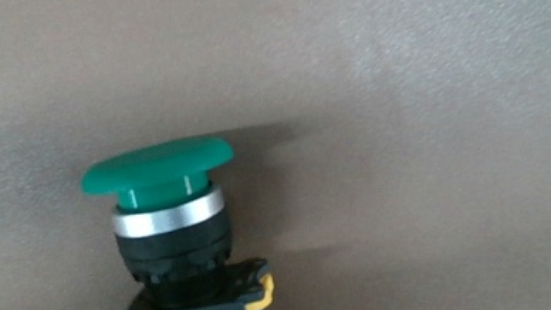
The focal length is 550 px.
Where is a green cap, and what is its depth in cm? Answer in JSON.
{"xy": [158, 171], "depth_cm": 13.1}
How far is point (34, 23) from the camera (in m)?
0.158
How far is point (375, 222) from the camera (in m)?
0.155
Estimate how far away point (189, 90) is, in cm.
15.6
